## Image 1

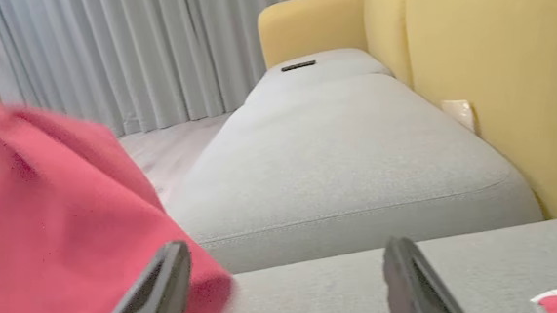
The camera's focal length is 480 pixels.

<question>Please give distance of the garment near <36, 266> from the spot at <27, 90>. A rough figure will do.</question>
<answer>Around 421 cm</answer>
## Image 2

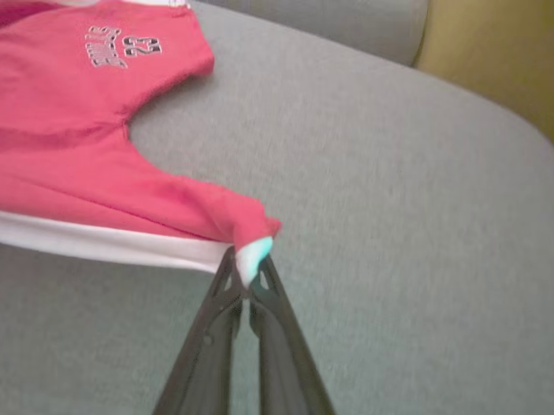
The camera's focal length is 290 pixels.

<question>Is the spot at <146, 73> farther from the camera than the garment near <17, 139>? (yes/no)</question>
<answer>Yes</answer>
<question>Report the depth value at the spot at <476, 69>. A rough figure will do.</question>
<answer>Around 43 cm</answer>
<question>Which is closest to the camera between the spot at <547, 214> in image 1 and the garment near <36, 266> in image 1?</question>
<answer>The garment near <36, 266> in image 1</answer>
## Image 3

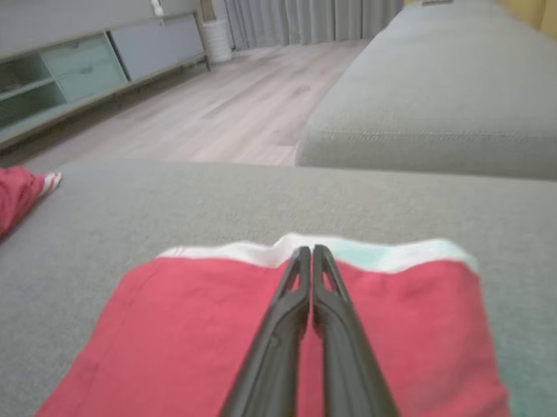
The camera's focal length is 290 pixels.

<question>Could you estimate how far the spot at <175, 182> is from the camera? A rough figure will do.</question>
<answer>Around 32 cm</answer>
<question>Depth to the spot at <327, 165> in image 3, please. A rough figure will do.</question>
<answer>Around 47 cm</answer>
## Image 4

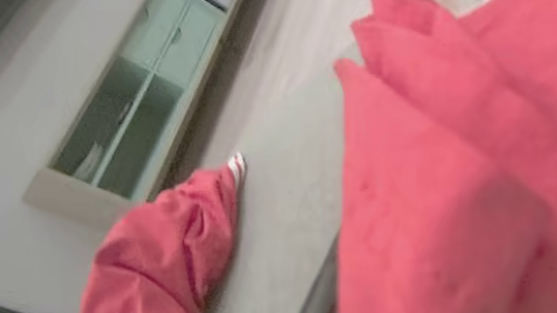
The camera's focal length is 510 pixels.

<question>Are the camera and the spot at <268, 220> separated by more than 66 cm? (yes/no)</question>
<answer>No</answer>
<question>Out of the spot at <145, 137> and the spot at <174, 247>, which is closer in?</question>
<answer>The spot at <174, 247></answer>
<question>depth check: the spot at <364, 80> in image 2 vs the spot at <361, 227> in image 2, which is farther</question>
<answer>The spot at <364, 80> in image 2</answer>
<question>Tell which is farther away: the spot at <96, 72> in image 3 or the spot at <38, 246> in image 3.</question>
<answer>The spot at <96, 72> in image 3</answer>
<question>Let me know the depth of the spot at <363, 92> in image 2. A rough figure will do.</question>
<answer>Around 33 cm</answer>
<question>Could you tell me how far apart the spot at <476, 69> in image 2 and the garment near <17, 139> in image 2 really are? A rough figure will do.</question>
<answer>Around 54 cm</answer>
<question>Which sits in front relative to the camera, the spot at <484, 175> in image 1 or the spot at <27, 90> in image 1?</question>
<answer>The spot at <484, 175> in image 1</answer>
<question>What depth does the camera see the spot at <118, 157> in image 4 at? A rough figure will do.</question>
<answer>Around 213 cm</answer>
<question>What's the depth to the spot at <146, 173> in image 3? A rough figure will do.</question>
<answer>Around 36 cm</answer>
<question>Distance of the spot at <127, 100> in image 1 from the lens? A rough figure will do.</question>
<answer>Around 390 cm</answer>
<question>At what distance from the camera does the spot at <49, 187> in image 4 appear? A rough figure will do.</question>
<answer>Around 200 cm</answer>
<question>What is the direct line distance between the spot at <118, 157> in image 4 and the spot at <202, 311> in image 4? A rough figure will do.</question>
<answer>Around 184 cm</answer>
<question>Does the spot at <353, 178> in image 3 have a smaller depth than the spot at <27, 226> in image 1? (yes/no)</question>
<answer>No</answer>
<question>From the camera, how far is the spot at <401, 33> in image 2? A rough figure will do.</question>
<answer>Around 53 cm</answer>
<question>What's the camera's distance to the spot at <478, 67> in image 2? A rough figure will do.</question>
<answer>Around 43 cm</answer>
